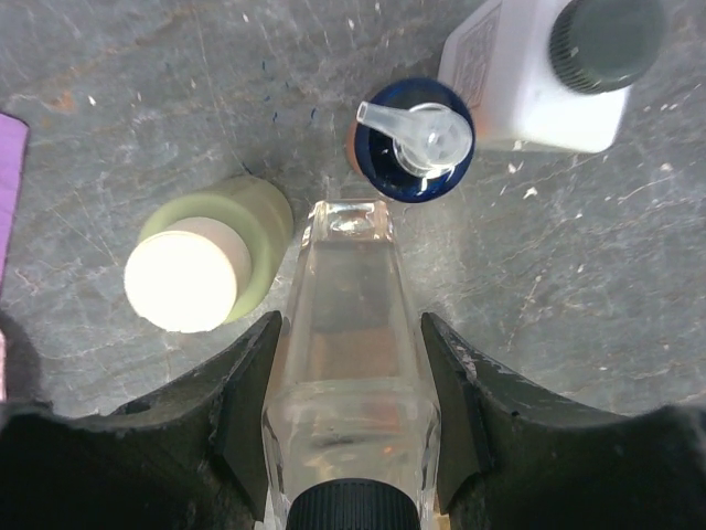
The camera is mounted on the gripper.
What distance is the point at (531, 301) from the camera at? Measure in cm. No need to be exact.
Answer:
Approximately 36 centimeters.
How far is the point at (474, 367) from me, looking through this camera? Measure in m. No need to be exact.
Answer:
That's 0.09 meters.
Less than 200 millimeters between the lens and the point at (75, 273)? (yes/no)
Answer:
no
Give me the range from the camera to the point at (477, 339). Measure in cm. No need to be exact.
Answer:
About 37 centimeters.
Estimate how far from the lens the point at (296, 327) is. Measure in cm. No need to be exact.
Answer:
Roughly 13 centimeters from the viewpoint.
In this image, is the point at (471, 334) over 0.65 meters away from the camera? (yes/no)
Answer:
no
